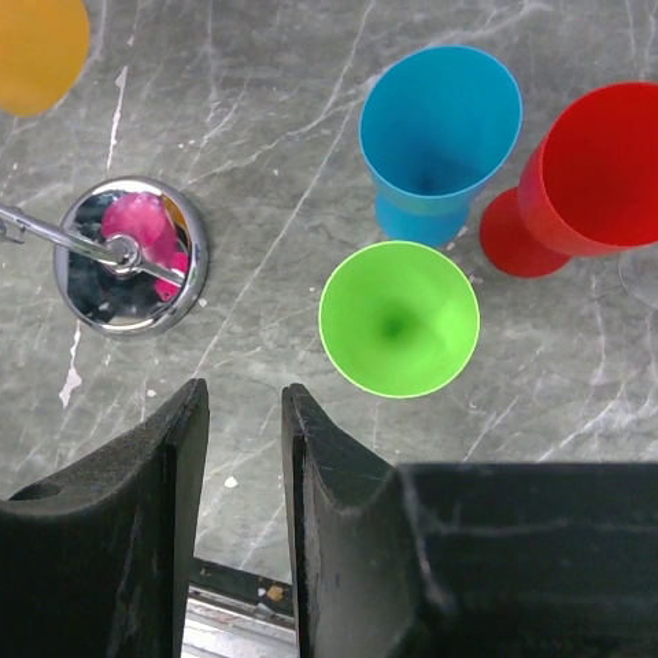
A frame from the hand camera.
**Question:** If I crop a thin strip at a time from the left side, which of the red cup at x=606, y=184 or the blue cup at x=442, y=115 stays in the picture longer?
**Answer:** the red cup

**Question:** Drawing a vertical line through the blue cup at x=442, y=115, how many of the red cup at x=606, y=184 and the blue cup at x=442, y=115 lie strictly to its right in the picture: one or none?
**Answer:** one

